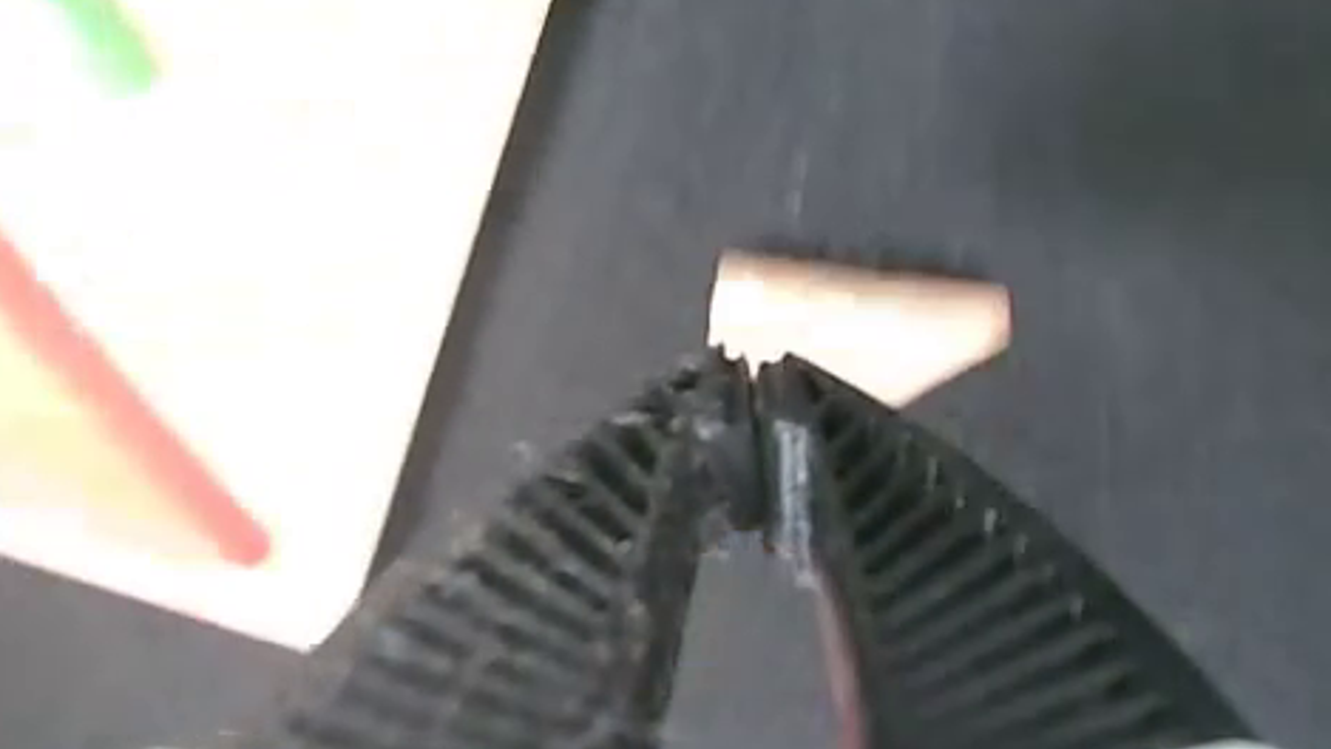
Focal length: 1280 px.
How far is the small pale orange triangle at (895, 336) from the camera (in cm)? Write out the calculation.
True size ≈ 3.6 cm
Edges: (711, 314), (1004, 350)
Size in pixels = sqrt((1004 - 711)^2 + (350 - 314)^2) = 295 px
Distance from the camera = focal length * true size / size in pixels = 1280 * 3.6 / 295 = 15.6 cm
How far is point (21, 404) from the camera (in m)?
0.168
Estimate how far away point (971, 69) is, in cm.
13.6
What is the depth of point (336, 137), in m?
0.142
